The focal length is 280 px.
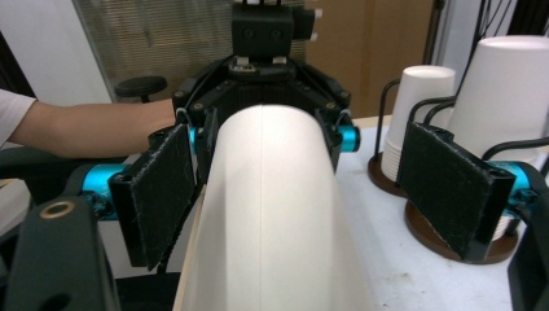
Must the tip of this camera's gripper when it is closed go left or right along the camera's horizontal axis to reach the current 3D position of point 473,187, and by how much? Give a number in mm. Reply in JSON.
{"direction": "right", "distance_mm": 40}

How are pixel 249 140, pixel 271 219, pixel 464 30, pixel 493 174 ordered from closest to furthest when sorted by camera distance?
pixel 493 174 < pixel 271 219 < pixel 249 140 < pixel 464 30

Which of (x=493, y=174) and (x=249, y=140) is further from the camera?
(x=249, y=140)

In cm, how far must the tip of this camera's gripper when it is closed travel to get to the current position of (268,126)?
2.2

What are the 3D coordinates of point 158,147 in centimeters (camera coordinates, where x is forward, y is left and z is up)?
(8.4, 3.4, 0.2)

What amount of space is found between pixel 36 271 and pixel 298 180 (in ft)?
0.232

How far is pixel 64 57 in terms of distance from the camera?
2.091 metres

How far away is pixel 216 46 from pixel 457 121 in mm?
2286

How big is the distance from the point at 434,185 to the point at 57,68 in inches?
107.25

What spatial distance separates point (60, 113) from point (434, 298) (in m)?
0.476

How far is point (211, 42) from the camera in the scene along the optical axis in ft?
7.396

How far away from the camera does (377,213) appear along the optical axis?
0.342 metres

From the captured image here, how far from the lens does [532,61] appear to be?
0.656ft

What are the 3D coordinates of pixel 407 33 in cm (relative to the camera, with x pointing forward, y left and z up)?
(200.1, -95.1, 87.3)

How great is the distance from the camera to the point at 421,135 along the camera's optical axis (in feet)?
0.311

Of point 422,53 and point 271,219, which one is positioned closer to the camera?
point 271,219

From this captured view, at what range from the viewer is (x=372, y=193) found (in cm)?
37.4

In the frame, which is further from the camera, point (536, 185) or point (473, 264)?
point (473, 264)

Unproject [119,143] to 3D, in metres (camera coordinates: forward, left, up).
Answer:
(0.370, 0.204, 0.016)

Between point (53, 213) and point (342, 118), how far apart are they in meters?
0.143

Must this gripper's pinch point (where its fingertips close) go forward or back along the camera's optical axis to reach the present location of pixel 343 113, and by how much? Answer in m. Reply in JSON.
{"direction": "forward", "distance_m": 0.057}

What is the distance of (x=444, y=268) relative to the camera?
0.269 meters

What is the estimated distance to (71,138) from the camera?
368mm

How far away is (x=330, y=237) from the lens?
88 mm

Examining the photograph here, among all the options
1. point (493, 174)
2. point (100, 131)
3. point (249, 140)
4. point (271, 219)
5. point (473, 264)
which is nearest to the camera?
point (493, 174)

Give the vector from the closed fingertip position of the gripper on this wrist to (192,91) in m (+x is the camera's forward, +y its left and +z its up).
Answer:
(0.064, 0.060, 0.046)

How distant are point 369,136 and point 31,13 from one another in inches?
98.18
